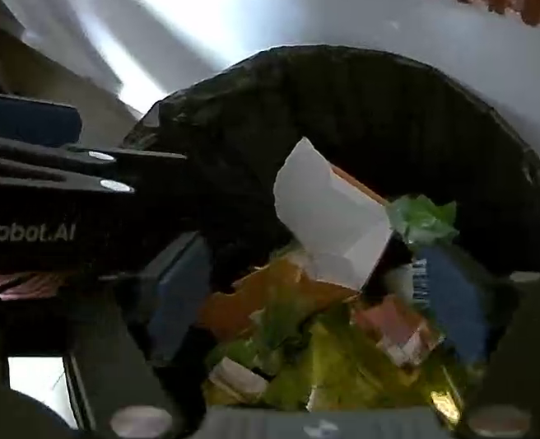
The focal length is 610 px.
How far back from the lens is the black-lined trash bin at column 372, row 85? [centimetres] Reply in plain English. Its depth is about 36.2 centimetres.
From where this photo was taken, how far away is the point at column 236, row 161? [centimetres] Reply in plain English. It's 41.1 centimetres away.
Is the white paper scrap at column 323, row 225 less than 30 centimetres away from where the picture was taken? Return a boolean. false
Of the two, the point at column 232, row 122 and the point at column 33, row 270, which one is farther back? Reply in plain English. The farther one is the point at column 232, row 122.
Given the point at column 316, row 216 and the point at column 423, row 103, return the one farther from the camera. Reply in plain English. I think the point at column 316, row 216.
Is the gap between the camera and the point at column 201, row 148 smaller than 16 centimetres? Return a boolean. false
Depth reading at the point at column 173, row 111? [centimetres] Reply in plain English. Roughly 36.4 centimetres from the viewpoint.
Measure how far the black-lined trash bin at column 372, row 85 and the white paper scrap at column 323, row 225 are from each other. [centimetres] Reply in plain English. Roughly 11.4 centimetres.
